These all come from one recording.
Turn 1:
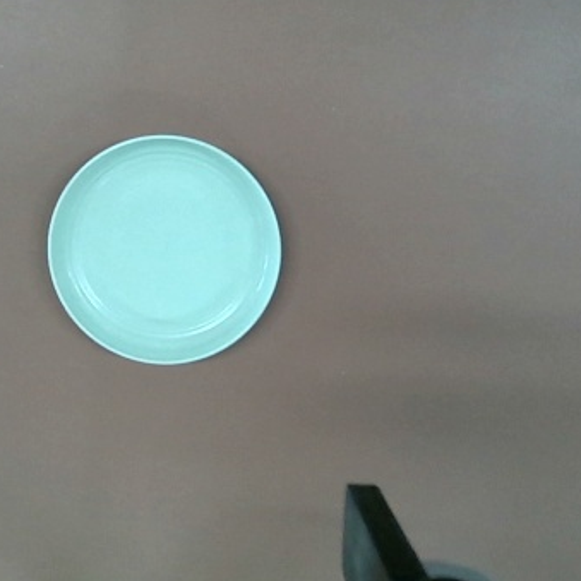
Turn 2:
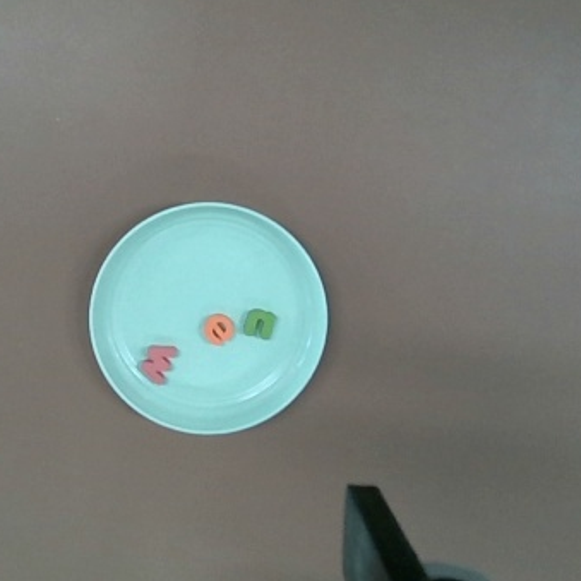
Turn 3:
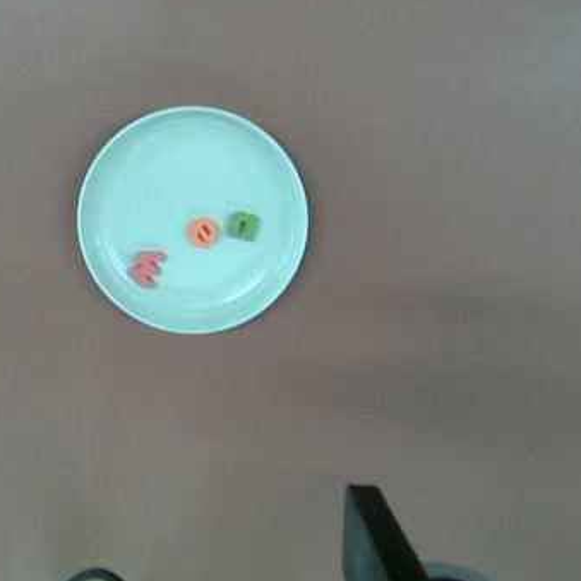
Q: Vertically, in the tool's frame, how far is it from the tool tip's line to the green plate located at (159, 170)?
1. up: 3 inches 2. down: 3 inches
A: 1
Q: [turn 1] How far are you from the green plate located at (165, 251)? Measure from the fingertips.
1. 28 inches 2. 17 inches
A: 2
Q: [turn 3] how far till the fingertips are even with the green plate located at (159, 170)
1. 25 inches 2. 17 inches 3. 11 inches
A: 2
